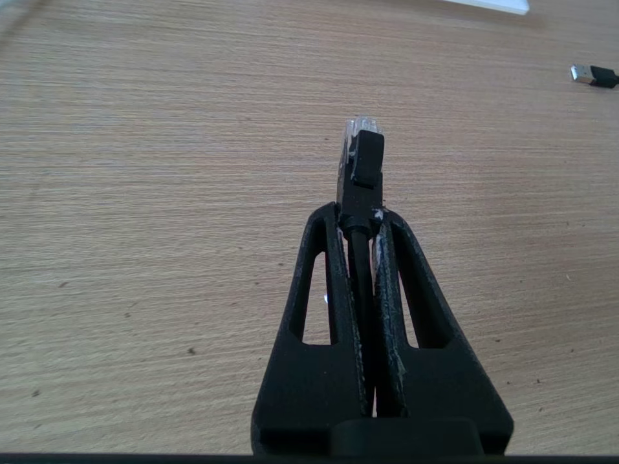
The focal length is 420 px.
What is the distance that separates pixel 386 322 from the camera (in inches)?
3.25

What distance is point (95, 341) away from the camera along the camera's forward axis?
0.154m

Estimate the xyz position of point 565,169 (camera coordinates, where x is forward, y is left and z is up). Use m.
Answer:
(0.229, -0.143, 0.035)

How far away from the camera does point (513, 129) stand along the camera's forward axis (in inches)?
9.16

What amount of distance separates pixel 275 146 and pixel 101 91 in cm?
8.1

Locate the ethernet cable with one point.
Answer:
[360, 174]

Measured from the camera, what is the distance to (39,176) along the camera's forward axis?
0.554 ft

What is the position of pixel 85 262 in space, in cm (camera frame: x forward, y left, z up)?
(16.2, 8.6, -1.2)

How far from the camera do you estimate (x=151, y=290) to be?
0.536 feet

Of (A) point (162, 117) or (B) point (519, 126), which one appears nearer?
(A) point (162, 117)

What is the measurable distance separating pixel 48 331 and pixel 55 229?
0.039 m

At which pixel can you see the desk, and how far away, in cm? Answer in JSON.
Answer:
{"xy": [99, 225], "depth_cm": 16.7}

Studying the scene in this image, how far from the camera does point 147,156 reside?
182mm

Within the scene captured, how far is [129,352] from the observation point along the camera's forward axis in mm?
154

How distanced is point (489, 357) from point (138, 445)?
0.472 feet

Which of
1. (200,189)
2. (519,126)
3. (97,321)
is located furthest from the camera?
(519,126)

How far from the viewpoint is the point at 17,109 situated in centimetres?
17.7

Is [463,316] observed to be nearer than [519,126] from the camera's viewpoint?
Yes

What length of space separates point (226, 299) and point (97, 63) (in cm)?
12.5
